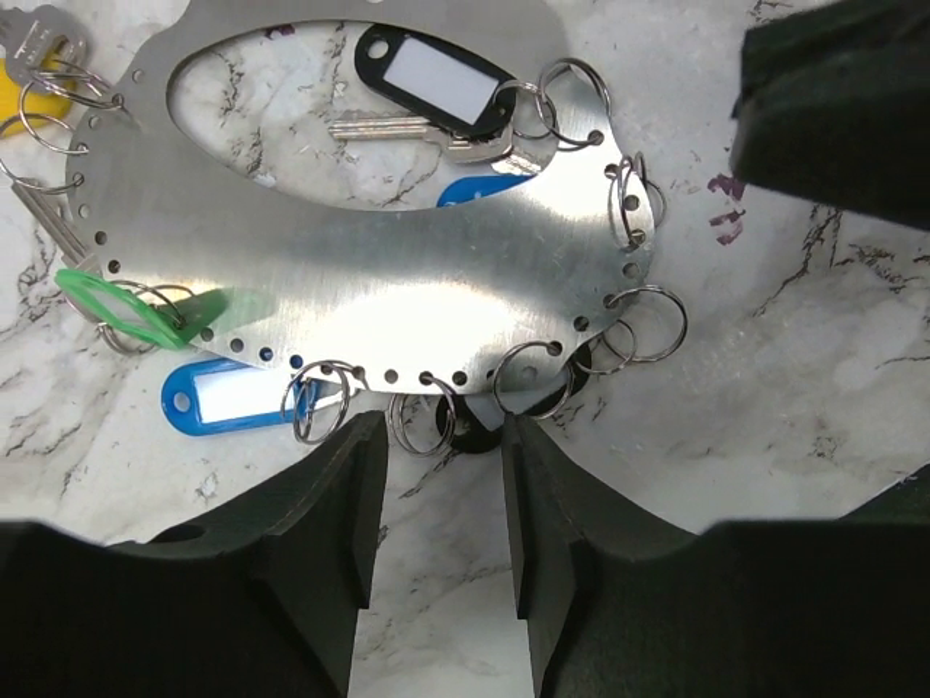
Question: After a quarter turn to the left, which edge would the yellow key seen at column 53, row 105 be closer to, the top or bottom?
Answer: bottom

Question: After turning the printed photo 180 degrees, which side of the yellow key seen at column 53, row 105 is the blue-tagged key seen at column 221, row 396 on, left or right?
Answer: left

